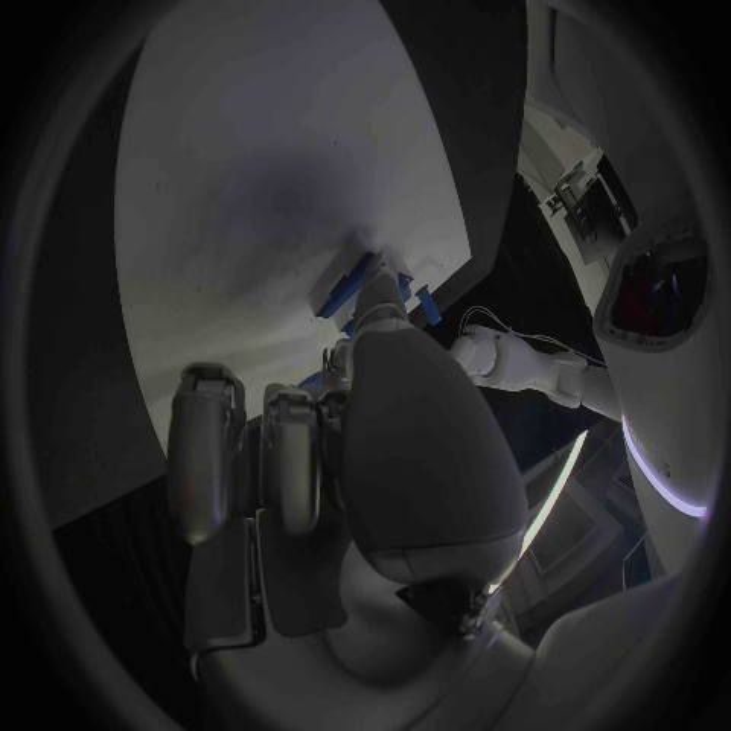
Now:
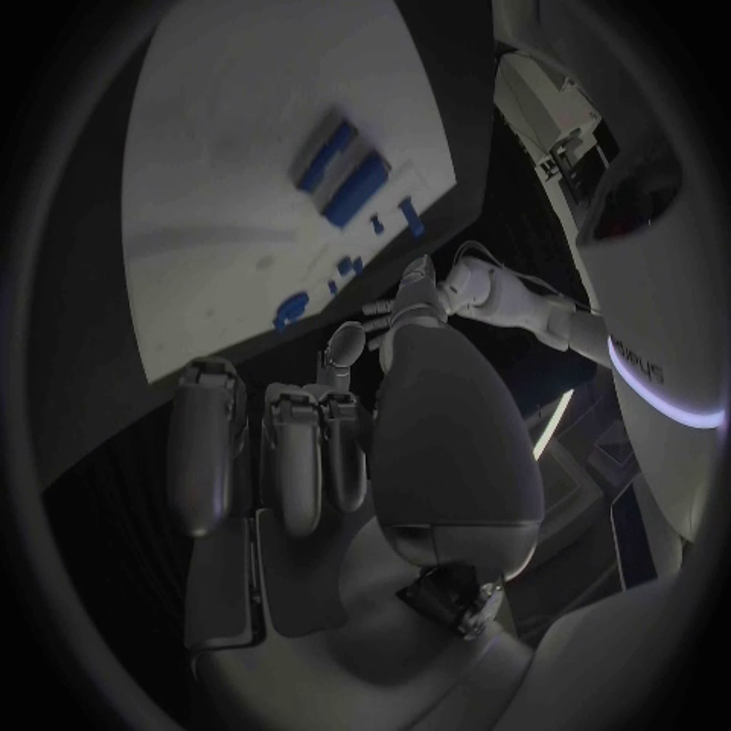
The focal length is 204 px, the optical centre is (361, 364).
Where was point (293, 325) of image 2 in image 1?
hidden
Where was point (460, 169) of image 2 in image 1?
[475, 244]
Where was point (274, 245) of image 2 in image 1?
[294, 357]
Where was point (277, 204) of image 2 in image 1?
[297, 323]
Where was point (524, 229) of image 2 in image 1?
[533, 272]
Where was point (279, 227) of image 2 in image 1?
[298, 338]
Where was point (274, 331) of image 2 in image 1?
hidden
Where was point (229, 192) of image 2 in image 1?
[247, 325]
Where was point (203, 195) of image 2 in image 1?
[220, 333]
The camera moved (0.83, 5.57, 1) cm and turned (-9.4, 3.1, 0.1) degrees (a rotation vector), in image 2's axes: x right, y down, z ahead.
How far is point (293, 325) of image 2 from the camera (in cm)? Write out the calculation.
In image 1: hidden, so can't triangulate
Depth ≈ 47.0 cm
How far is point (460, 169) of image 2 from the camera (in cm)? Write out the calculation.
In image 1: (475, 244)
Lens distortion: too large to triangulate
Depth ≈ 25.2 cm
